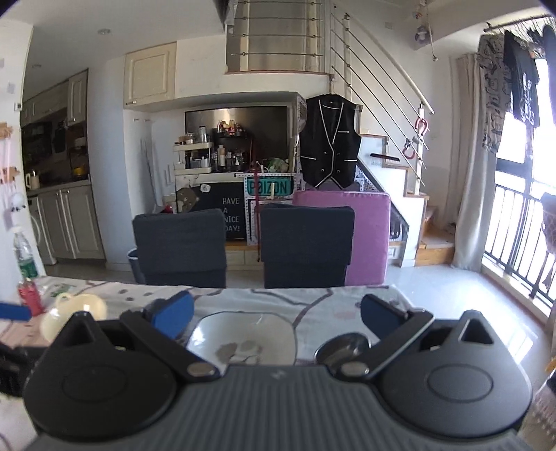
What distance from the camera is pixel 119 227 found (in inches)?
81.83

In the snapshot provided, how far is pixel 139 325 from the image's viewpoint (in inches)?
2.86

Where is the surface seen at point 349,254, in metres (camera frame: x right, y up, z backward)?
(0.299, -0.078, -1.057)

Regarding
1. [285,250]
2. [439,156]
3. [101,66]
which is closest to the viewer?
[285,250]

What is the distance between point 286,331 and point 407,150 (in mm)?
2014

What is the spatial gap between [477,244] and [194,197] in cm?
277.3

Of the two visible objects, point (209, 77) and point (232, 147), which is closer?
point (209, 77)

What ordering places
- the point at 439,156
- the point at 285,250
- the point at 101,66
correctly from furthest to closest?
the point at 439,156
the point at 101,66
the point at 285,250

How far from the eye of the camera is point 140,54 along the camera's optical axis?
1518 mm

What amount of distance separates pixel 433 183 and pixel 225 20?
2.573 metres

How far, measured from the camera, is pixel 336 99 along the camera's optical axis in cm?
172.8

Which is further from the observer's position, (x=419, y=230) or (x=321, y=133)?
(x=419, y=230)

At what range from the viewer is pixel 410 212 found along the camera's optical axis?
6.902 feet

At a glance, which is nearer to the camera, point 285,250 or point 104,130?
point 285,250

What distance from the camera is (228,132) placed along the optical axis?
196.5 cm

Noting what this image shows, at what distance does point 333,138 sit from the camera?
1815mm

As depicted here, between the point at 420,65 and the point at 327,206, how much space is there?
203.5cm

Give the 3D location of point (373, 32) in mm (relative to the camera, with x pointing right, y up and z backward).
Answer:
(988, 2116, -1932)

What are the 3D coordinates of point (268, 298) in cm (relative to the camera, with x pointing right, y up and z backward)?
(-2.4, -15.1, -60.6)

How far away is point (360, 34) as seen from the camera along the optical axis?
1583mm

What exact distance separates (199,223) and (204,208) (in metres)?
1.229

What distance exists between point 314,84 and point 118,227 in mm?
2091

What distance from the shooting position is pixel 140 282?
2.014m
